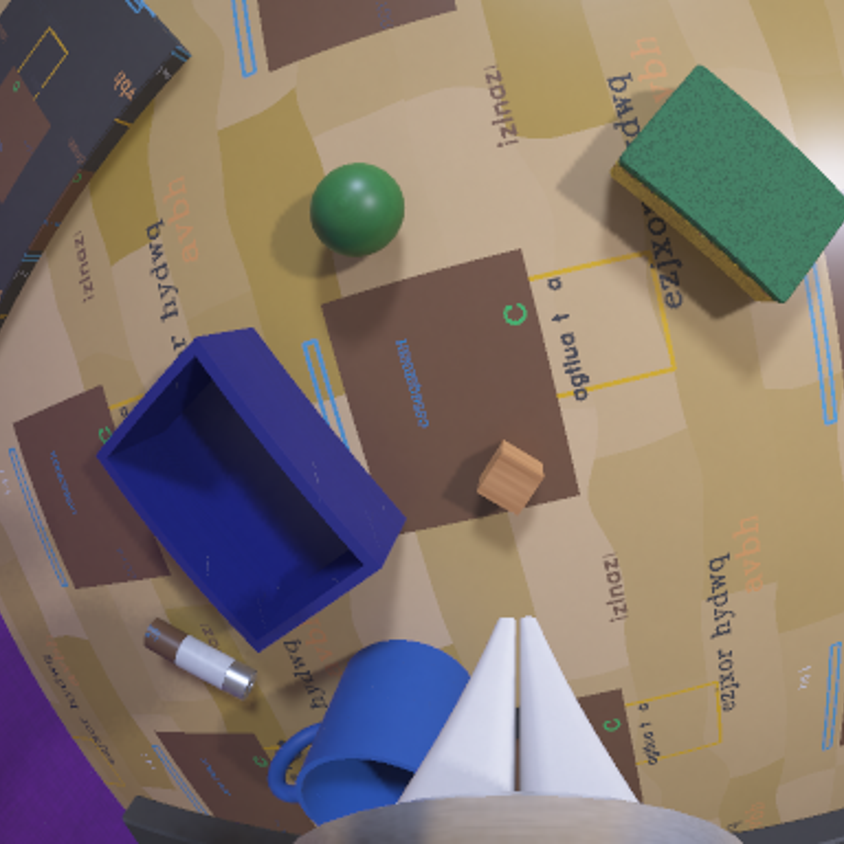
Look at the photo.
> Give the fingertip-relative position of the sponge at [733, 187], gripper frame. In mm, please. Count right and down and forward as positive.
87, -121, 109
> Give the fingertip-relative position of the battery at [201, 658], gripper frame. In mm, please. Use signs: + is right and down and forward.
-181, 119, 123
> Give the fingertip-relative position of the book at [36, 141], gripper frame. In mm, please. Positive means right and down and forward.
-269, -181, 130
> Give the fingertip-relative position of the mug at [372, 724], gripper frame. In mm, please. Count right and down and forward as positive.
-62, 102, 71
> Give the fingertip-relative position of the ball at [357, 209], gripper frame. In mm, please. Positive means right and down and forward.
-61, -109, 101
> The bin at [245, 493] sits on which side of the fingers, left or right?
left
